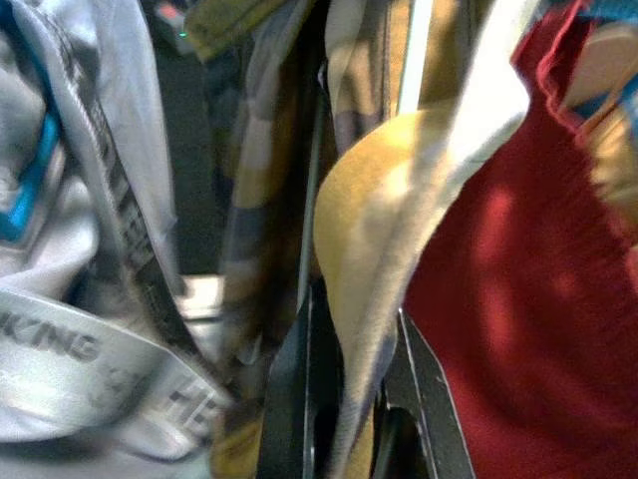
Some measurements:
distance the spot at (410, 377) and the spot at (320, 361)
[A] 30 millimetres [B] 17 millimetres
B

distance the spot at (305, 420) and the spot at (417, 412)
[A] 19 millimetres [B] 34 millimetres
A

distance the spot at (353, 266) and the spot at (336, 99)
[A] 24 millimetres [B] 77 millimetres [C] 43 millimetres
C

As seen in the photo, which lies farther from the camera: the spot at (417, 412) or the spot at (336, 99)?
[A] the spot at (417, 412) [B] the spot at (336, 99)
B

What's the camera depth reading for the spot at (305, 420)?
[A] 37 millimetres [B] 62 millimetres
B

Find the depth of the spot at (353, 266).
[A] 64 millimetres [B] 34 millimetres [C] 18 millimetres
A

